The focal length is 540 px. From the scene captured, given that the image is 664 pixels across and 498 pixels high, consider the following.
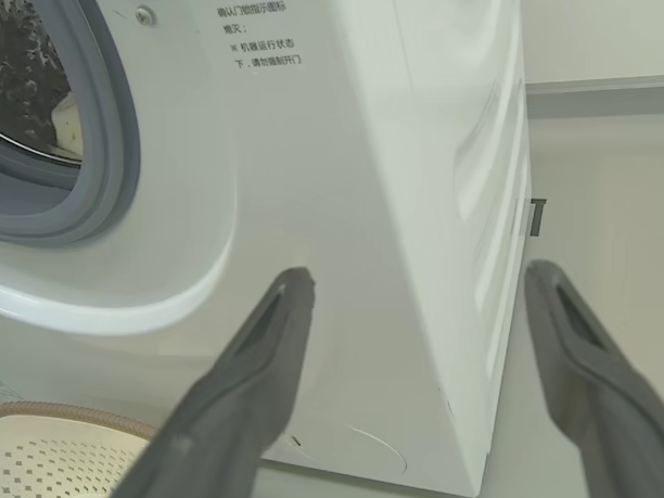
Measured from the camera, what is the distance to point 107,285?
0.437 meters

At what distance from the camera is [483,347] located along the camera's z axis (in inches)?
17.07

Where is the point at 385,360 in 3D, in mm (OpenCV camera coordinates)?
(34, 71, 343)

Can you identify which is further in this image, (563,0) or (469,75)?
(563,0)

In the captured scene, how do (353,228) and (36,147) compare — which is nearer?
(353,228)

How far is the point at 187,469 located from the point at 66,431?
1.770ft

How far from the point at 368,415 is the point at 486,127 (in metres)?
0.234

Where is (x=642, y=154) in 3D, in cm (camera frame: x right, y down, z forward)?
(47.2, -14.3, 74.7)

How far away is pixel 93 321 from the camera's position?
0.462 meters

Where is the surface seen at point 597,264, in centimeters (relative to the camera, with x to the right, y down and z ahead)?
(32.8, 2.1, 62.7)

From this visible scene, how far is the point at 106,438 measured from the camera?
20.31 inches

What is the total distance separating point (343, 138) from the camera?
227mm

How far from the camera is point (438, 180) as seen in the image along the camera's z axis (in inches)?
11.61

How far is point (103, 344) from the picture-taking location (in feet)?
1.533

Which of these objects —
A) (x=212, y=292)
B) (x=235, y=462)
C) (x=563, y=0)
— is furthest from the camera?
(x=563, y=0)

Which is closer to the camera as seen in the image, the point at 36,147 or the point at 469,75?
the point at 469,75

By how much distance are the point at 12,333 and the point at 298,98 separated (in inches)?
16.58

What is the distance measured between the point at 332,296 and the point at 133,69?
0.154 meters

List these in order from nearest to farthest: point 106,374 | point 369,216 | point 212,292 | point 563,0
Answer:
point 369,216 < point 212,292 < point 106,374 < point 563,0

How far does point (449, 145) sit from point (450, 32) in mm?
64

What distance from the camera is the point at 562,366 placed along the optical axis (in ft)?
0.275

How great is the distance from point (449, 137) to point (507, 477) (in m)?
0.342

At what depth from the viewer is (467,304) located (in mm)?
373
